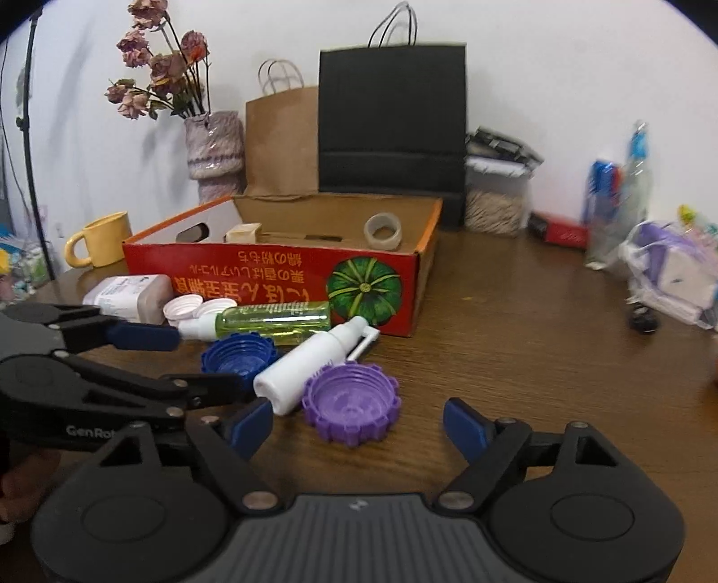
Would the purple ridged cap at (352, 403) need a longer hook than the tape roll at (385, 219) to pull it in to the camera? -> no
Imagine looking back at the camera from the far side of the scene. Would the purple ridged cap at (352, 403) be on your left or right compared to the yellow mug? -> left
If a function returns true when its first argument is farther from the camera, does `check(the purple ridged cap at (352, 403), the tape roll)` return true? -> no
Which would a lidar pulse from the camera bounce back from later: the blue cap at (245, 355) or the yellow mug? -> the yellow mug
Using column numbers that increase to the right, is the column of the yellow mug the smaller number compared with the tape roll? -> yes
If a ripple spread out evenly in all directions from the camera, which object would it pass first, the blue cap at (245, 355) or the yellow mug? -> the blue cap
